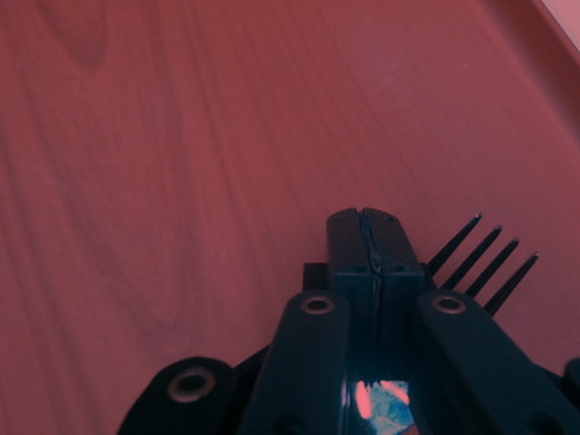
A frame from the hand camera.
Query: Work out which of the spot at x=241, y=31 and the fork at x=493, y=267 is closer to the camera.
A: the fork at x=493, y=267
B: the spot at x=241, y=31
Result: A
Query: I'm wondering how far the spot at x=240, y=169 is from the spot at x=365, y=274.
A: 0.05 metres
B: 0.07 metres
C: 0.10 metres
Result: B
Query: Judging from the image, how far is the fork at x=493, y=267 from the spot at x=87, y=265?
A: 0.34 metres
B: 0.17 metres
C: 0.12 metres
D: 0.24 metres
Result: C
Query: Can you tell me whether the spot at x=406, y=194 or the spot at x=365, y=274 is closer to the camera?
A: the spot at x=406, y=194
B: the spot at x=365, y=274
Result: B
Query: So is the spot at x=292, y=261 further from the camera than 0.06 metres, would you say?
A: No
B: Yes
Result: B
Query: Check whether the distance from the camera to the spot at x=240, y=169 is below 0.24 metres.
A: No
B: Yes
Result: B
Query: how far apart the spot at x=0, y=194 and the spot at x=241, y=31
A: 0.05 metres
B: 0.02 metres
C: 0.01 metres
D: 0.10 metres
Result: D
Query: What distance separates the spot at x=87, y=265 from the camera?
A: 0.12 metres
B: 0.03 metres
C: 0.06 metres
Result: A
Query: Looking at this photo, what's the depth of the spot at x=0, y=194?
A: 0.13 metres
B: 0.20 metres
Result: A
